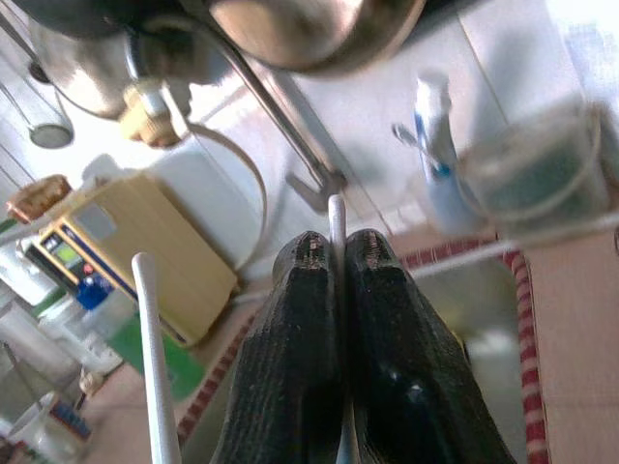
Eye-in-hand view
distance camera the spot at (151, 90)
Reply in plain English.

Somewhere near 322 millimeters.

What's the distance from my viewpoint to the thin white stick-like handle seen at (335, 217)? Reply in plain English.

Maybe 103 millimeters.

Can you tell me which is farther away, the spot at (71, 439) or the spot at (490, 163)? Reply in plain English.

The spot at (71, 439) lies farther out.

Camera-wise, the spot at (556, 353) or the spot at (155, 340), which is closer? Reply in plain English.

The closer one is the spot at (155, 340).

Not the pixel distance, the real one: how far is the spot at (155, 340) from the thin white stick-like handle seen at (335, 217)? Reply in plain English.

It comes to 54 millimeters.

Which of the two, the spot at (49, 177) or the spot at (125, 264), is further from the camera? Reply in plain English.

The spot at (49, 177), by depth.

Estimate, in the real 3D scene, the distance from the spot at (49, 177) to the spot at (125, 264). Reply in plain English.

245 millimeters or so.

